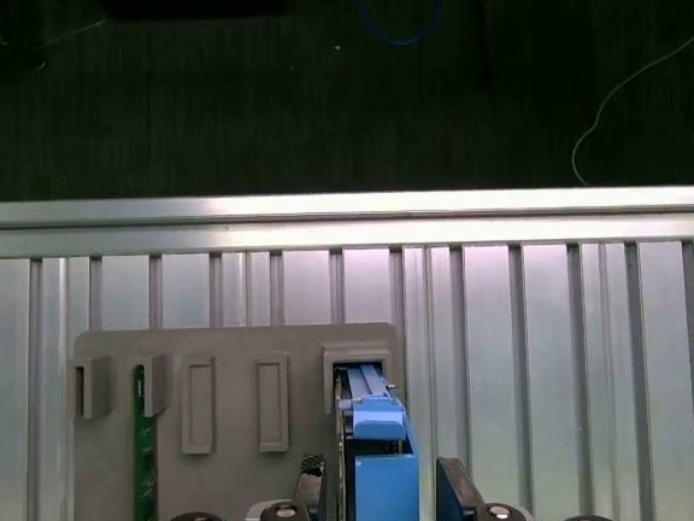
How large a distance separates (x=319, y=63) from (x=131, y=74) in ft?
1.490

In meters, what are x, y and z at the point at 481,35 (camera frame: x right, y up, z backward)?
(0.322, 0.538, -1.138)

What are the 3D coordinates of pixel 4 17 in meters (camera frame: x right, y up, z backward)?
(-0.815, 0.577, -1.133)

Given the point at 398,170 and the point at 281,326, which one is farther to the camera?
the point at 398,170

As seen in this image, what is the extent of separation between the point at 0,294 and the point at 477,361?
0.315 meters

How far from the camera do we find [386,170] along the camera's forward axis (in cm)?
114.0

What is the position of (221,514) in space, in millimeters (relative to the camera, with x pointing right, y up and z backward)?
(-78, -157, -291)

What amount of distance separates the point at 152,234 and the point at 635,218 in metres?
0.323

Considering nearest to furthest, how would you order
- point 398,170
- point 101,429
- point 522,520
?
point 522,520
point 101,429
point 398,170

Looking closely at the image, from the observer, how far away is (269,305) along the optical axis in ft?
1.020

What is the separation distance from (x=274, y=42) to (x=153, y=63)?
0.295 meters

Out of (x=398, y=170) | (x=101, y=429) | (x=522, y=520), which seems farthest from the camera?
(x=398, y=170)

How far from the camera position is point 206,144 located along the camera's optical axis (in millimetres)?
1140

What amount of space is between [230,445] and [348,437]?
16.2 centimetres

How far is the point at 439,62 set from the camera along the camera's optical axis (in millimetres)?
1156

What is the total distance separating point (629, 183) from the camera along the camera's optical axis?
1.149 m

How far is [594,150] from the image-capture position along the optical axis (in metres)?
1.150

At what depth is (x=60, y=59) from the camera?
1149mm

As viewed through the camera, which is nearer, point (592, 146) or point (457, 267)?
point (457, 267)

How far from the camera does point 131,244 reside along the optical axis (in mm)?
312

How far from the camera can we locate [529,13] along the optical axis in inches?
46.01

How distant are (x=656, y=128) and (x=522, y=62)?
36.7 cm

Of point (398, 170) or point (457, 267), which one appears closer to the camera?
point (457, 267)
